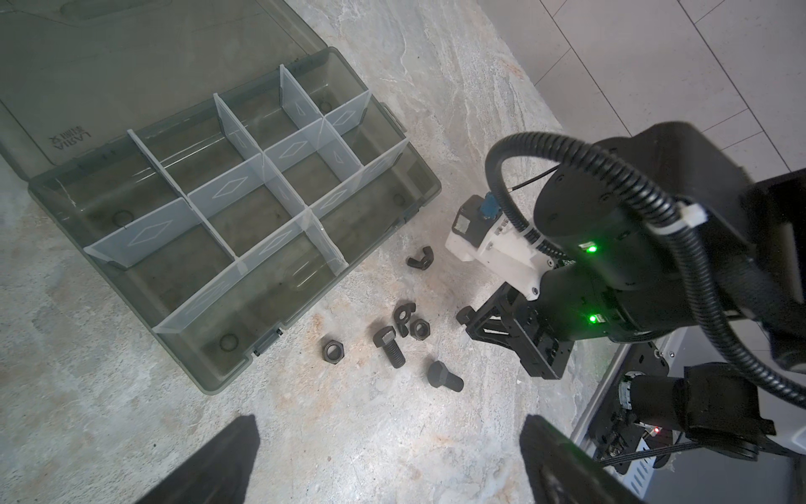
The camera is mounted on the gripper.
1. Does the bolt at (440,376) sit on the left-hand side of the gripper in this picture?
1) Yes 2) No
2)
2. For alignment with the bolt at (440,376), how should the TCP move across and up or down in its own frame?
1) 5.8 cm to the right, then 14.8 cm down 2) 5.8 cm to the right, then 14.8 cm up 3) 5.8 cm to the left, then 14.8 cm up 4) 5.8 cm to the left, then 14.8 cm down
1)
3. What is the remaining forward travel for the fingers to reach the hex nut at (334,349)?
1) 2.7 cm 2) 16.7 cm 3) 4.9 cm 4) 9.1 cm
2)
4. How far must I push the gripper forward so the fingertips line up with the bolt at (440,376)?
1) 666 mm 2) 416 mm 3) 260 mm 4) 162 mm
4)
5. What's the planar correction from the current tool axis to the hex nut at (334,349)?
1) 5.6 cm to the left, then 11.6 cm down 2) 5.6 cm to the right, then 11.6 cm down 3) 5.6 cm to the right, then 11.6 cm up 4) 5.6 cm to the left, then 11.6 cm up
1)
